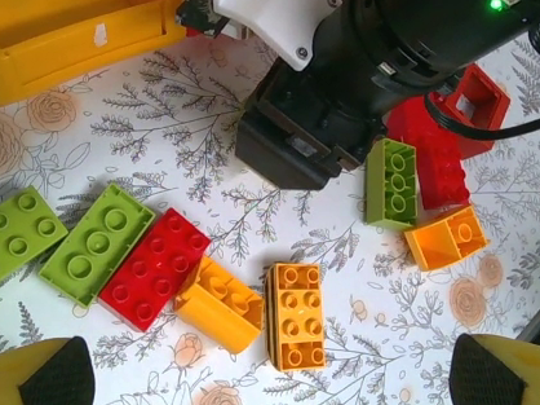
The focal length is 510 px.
how wide the red lego at (149,278) is in cm? Tell me briefly.
Answer:
The red lego at (149,278): about 3.3 centimeters.
Let me know the length of the red lego at (149,278). In cm, please. Tell me briefly.
Answer:
That's around 6.2 centimeters.
Camera distance of the red lego at (149,278) in cm? Tell me briefly.
Answer:
27.3 centimeters or so.
